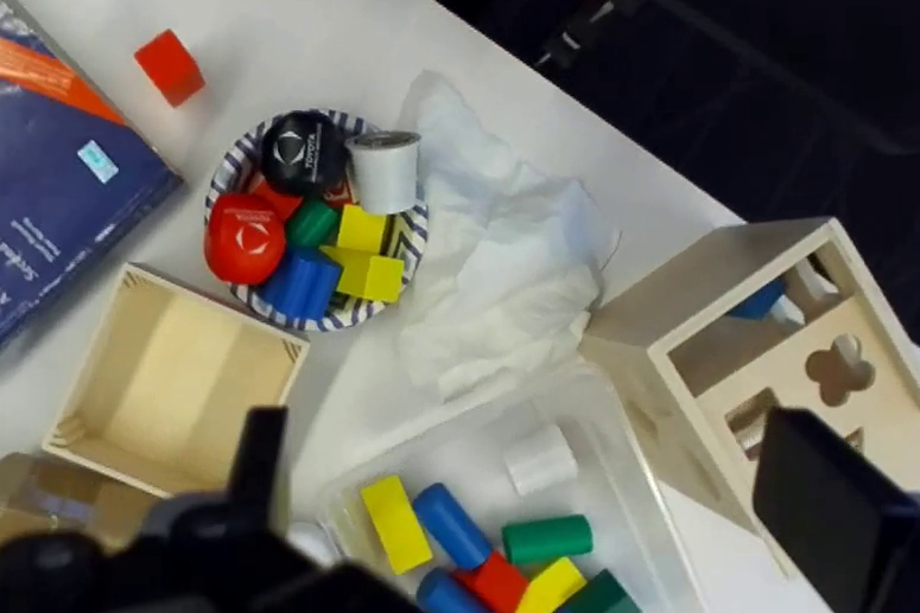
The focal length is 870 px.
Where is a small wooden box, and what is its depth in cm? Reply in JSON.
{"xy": [190, 363], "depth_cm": 62.4}
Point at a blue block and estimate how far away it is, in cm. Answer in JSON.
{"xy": [443, 517], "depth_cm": 61.8}
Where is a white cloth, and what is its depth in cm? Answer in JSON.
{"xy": [507, 286], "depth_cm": 60.0}
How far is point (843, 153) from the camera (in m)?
1.44
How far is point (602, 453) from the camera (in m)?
0.66
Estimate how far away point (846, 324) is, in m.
0.53
